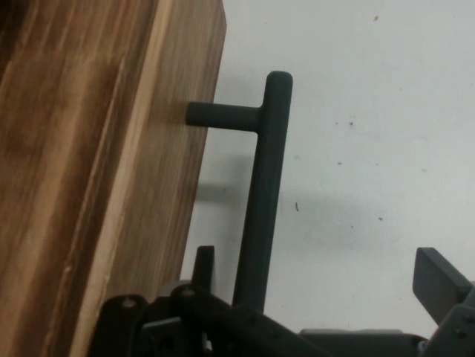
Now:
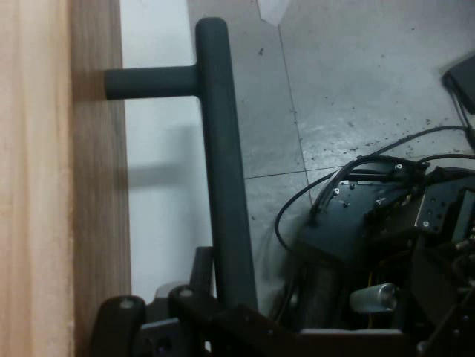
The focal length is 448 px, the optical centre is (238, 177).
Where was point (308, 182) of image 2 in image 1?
out of view
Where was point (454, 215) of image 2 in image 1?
out of view
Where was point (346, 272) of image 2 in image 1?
out of view
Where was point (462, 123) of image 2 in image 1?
out of view
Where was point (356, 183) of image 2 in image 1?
out of view
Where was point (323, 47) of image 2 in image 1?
out of view
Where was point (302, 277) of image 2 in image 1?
out of view
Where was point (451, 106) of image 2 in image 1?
out of view
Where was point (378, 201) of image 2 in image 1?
out of view
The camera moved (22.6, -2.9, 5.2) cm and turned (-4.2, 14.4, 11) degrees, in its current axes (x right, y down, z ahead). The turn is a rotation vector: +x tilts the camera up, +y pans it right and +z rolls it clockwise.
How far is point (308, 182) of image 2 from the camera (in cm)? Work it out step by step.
Same point in image 1: out of view, so can't triangulate
Estimated depth: about 84.7 cm
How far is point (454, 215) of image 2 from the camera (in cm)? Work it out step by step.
Same point in image 1: out of view, so can't triangulate
Estimated depth: about 53.4 cm
